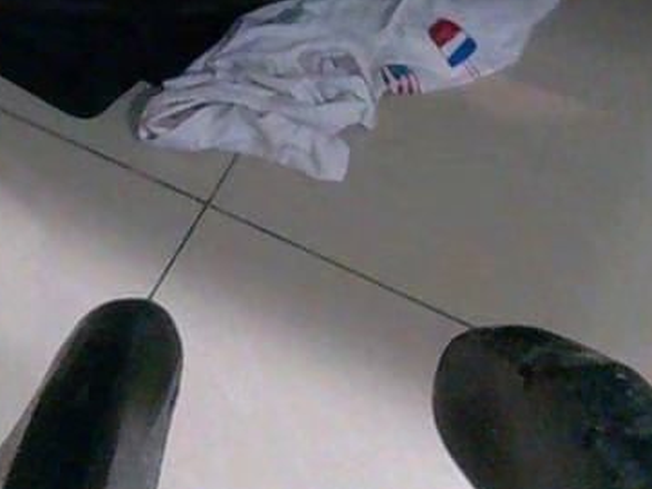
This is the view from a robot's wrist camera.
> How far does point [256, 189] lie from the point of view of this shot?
0.757 m.
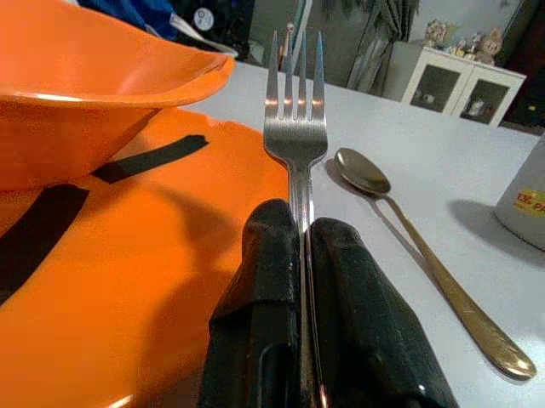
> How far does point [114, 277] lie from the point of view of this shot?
0.114 m.
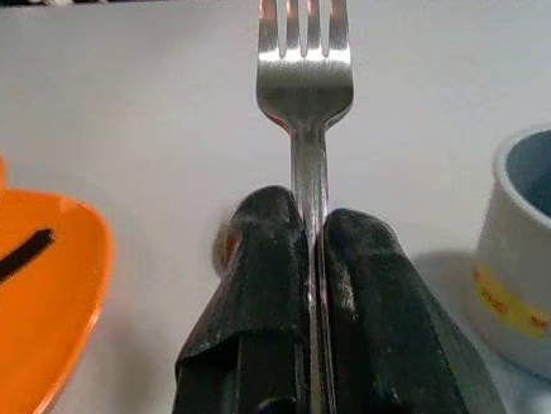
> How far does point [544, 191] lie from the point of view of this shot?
0.233 m.
